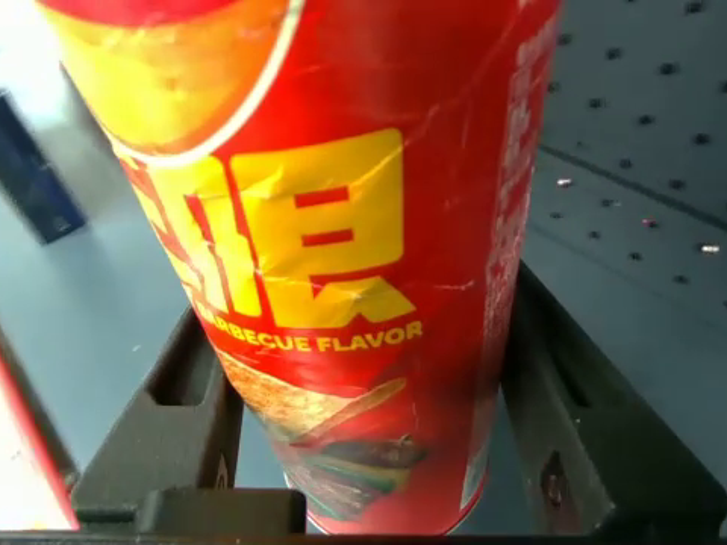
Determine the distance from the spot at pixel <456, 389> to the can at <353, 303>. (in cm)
My estimate is 3.1 cm.
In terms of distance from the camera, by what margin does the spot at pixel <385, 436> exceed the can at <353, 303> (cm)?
The spot at pixel <385, 436> sits 2.1 cm further back.
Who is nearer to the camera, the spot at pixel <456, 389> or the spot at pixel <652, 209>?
The nearer one is the spot at pixel <456, 389>.
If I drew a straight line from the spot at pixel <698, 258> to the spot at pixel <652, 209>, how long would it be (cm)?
Approximately 3.3 cm.
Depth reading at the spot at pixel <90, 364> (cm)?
Roughly 26.9 cm from the viewpoint.
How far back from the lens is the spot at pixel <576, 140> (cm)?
The camera is 26.8 cm from the spot at pixel <576, 140>.
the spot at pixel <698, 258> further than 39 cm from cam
No.
